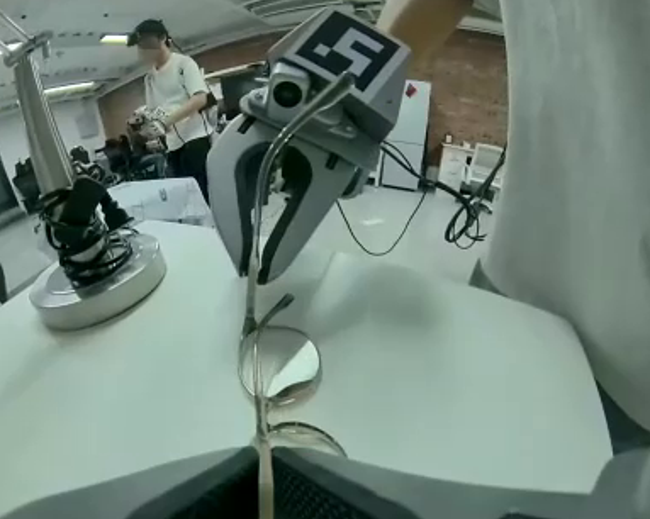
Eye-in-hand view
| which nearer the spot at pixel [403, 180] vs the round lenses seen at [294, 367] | The round lenses seen at [294, 367]. |
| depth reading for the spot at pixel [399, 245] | 246 cm. |
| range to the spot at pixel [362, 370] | 16 cm. |
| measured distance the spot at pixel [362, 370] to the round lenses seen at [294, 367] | 4 cm. |
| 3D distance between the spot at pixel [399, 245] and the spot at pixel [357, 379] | 242 cm. |
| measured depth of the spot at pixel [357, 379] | 15 cm. |
